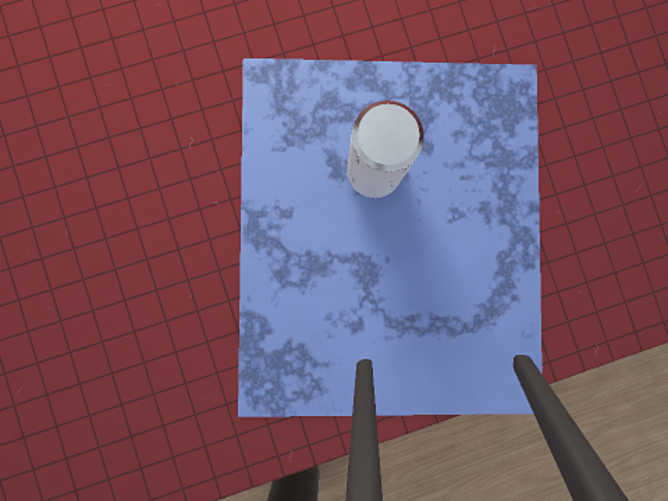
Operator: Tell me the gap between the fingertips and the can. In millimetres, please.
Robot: 247 millimetres
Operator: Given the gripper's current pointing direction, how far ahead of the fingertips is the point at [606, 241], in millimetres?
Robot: 349 millimetres
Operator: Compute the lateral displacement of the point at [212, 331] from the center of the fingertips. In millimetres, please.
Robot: left by 159 millimetres
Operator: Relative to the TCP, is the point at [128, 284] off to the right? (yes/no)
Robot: no
